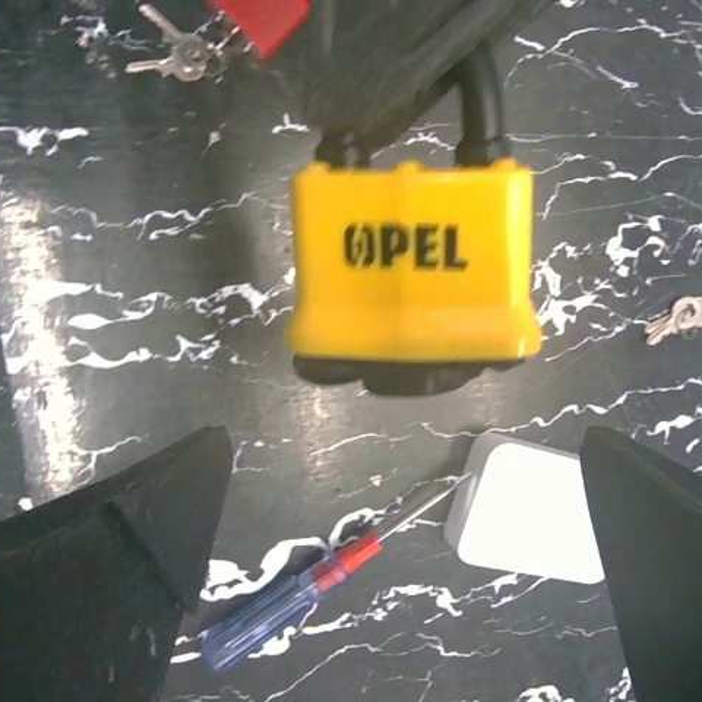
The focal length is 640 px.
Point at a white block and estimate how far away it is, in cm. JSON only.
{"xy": [528, 511], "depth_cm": 35.0}
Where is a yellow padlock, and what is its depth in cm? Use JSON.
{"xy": [416, 261], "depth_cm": 11.2}
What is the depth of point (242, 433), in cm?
31.3
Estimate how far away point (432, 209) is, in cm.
10.9
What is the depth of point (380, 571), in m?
0.351
